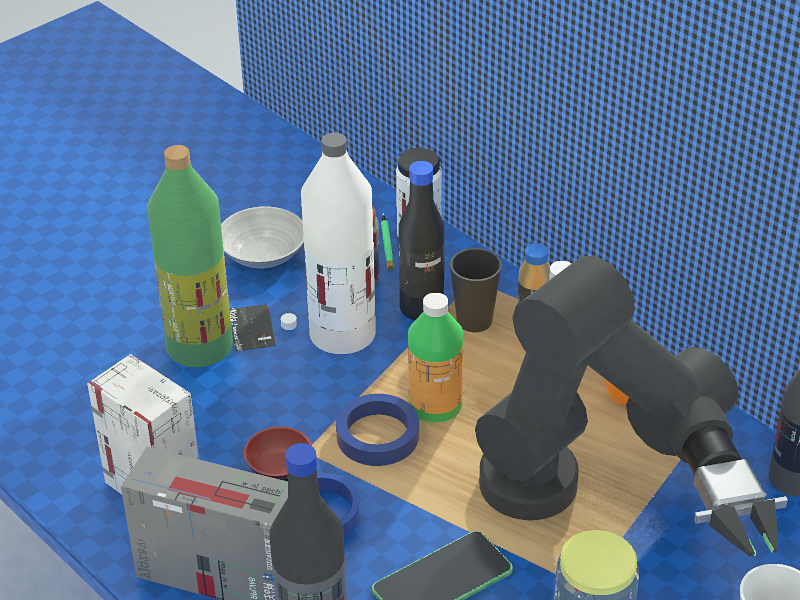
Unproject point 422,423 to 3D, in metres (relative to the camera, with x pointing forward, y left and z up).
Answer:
(2.111, -0.028, -0.155)

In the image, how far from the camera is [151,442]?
1901mm

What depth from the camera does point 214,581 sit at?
188.1 cm

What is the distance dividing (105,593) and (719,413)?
0.73m

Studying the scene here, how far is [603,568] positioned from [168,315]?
681 millimetres

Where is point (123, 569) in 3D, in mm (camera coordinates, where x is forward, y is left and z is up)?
(1936, 317, -309)

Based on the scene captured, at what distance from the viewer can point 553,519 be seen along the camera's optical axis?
1.99m

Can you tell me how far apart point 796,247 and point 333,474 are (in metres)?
0.77

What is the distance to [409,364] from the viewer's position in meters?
2.08

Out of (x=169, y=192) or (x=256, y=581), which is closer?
(x=256, y=581)

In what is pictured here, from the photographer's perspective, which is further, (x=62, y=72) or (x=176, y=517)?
(x=62, y=72)

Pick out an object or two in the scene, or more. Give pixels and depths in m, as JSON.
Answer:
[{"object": "phone", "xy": [447, 572], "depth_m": 1.916}, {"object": "jar", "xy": [597, 568], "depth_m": 1.788}]

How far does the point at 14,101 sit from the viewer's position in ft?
8.76

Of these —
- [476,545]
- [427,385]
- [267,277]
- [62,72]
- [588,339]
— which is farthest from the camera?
[62,72]

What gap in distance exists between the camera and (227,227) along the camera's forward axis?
2371mm

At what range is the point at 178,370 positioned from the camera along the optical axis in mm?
2190

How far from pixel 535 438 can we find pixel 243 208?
726mm

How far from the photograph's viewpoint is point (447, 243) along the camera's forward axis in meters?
2.38
